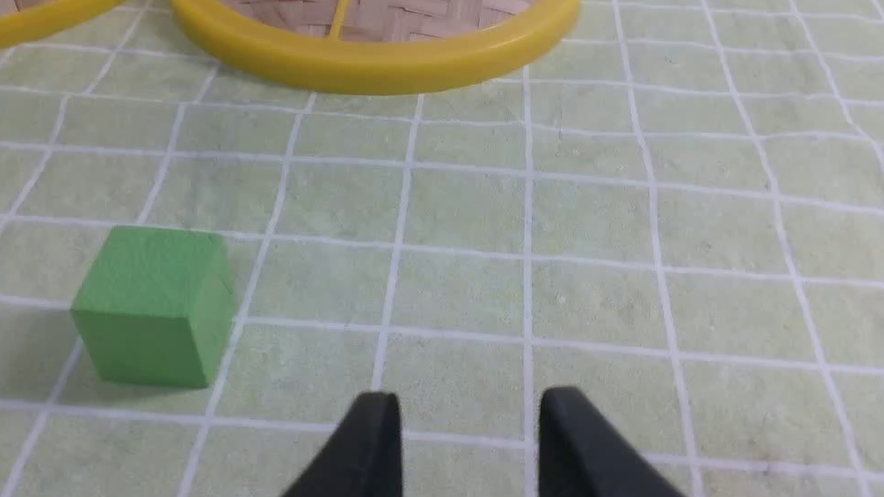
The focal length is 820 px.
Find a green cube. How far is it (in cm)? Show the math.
Position in the image: (156, 297)
Opposite edges: (73, 300), (233, 313)
Size in pixels = sqrt((233 - 73)^2 + (313 - 300)^2) = 161 px
Physical size ≈ 5.1 cm
Depth = focal length * physical size / size in pixels = 820 * 5.1 / 161 = 26.0 cm
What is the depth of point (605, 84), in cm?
39.7
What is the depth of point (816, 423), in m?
0.261
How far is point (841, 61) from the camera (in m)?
0.418
